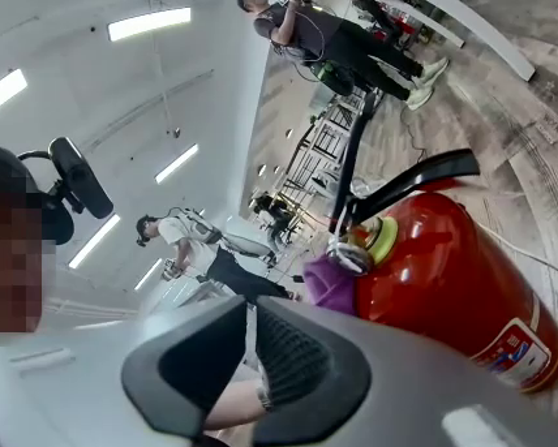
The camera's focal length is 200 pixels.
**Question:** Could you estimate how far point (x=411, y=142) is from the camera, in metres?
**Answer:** about 1.149 metres

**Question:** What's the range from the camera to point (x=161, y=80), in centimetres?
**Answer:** about 251.7 centimetres

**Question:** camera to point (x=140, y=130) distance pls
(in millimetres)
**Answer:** about 2937 millimetres

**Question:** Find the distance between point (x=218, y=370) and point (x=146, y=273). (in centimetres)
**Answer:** about 673.8 centimetres

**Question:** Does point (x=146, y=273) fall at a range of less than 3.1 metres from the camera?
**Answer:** no

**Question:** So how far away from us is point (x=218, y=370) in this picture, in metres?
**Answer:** about 0.083 metres

